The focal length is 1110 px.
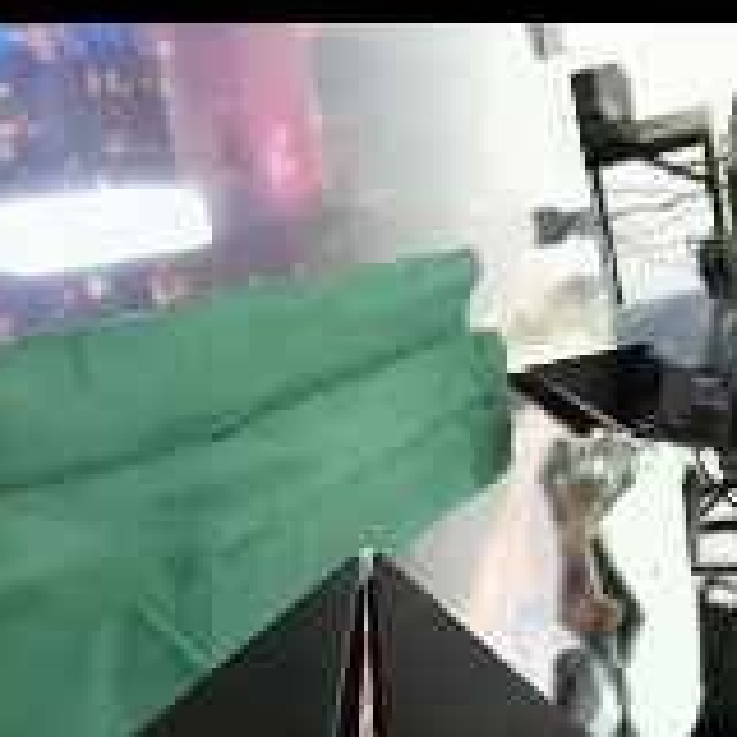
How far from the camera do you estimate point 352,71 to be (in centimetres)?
62.5

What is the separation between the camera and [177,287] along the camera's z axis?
44.9cm

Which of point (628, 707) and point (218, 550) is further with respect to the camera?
point (628, 707)

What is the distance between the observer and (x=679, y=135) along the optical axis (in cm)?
250.8

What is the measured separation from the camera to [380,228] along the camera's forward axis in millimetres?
647

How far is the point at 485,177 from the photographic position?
83.3 cm

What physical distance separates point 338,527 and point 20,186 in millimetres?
237

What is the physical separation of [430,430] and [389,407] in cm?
6.8

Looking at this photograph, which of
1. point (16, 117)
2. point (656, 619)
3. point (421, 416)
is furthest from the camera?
point (656, 619)

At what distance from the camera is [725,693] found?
2206mm

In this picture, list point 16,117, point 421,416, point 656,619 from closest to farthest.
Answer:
point 16,117, point 421,416, point 656,619

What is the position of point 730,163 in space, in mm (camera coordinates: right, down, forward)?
(814, -461, 2523)

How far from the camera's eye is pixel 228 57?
1.623ft

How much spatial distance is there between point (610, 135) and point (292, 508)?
228.0 centimetres

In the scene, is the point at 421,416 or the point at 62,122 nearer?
the point at 62,122

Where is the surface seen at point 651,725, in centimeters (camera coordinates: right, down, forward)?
(28.3, 35.7, 109.1)

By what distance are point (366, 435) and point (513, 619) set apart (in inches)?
12.13

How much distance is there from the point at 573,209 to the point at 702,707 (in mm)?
1522

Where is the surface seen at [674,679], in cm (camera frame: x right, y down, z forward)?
(31.6, 32.1, 112.8)

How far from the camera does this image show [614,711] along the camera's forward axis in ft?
3.402

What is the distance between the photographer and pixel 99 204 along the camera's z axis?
0.407 m

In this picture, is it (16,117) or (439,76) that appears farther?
(439,76)

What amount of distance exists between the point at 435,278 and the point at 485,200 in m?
0.183
